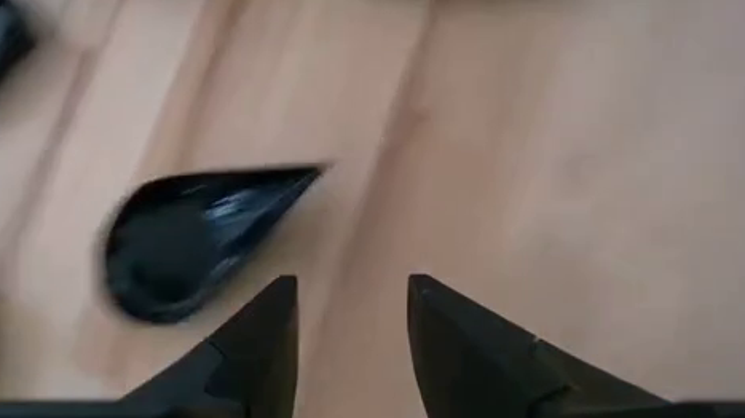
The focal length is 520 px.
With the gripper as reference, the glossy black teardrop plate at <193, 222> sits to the left.
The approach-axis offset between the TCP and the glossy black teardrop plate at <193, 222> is 72 millimeters.
